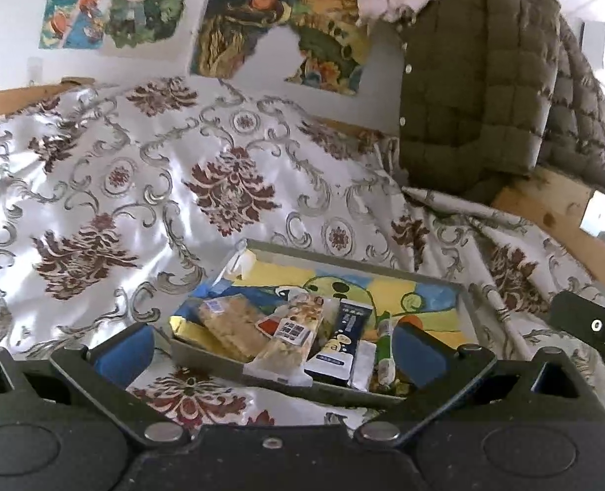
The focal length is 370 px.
Locate an olive quilted jacket and estimate the distance from the camera (cm). Don't guess: give 'can't see it' if it isn't shown.

475,94, 71.7 centimetres

Range to the nut bar at 293,340? Don't guess: give 'can't see it' if it isn't shown.

33.4 centimetres

Locate the shallow tray and estimate the distance from the camera (cm). Don't guess: give 'can't see it' if it isn't shown.

467,305, 49.9 centimetres

How far off is the spot at pixel 20,346 from whoever took this picture?

26.4 centimetres

Any cracker pack in view?

yes

